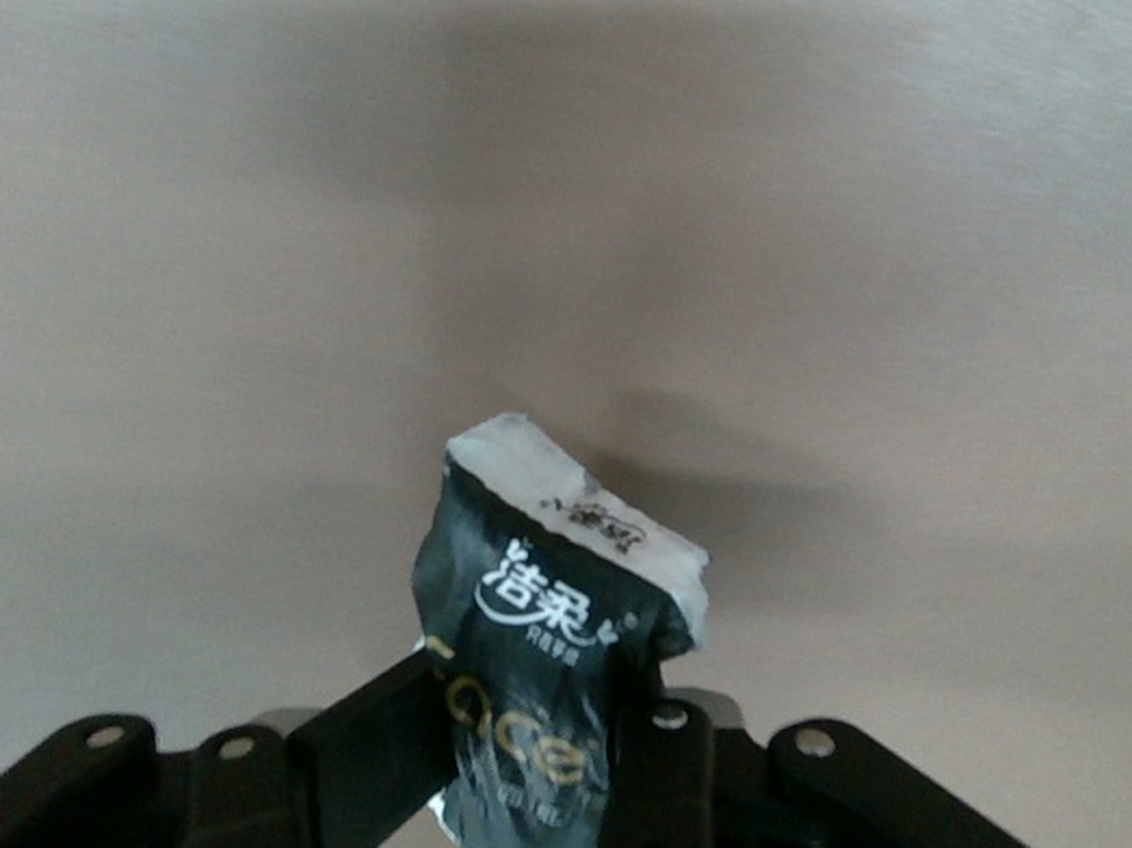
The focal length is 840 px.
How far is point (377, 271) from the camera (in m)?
0.17
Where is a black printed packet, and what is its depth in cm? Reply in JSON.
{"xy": [557, 593], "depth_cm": 12.2}
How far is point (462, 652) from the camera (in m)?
0.13
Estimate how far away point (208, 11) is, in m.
0.16
